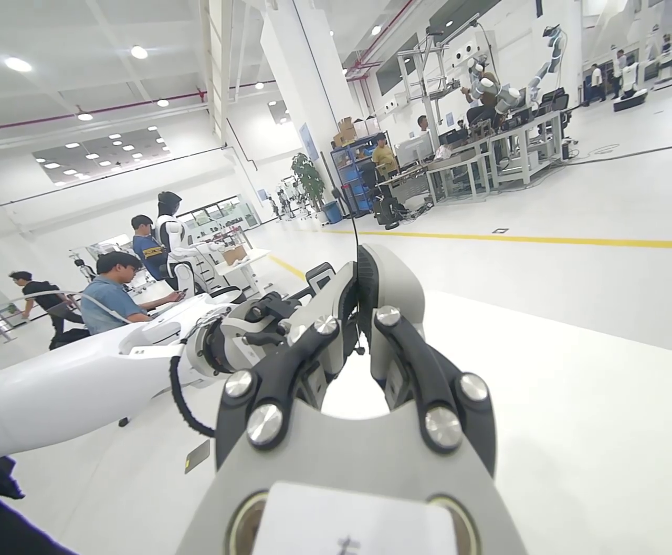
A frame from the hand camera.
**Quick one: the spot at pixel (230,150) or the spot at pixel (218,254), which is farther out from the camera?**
The spot at pixel (230,150).

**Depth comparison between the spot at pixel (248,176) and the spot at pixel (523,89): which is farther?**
The spot at pixel (248,176).

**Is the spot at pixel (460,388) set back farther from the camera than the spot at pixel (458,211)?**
No.

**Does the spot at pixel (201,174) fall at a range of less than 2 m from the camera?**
No.

